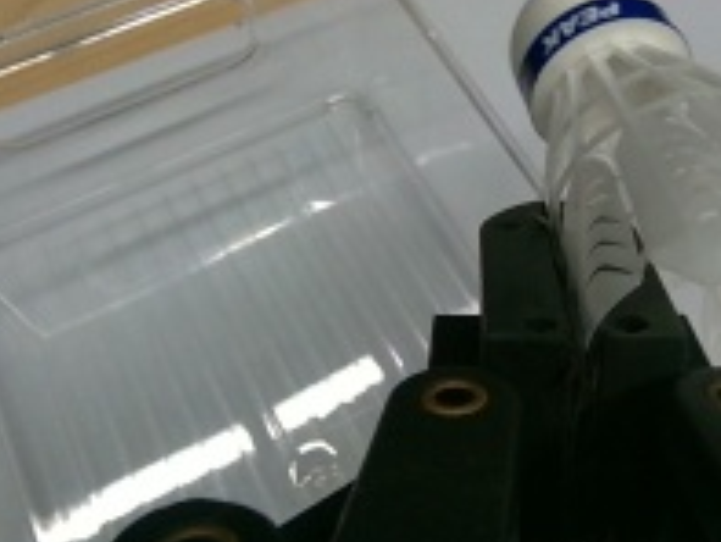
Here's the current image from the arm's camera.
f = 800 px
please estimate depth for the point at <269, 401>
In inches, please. approx. 9.9 inches
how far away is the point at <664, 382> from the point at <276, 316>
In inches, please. approx. 7.6 inches
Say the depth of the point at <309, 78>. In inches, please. approx. 12.0 inches
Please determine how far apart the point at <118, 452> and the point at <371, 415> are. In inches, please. approx. 2.9 inches
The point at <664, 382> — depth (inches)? approx. 3.1 inches
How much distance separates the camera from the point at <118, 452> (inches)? approx. 9.8 inches
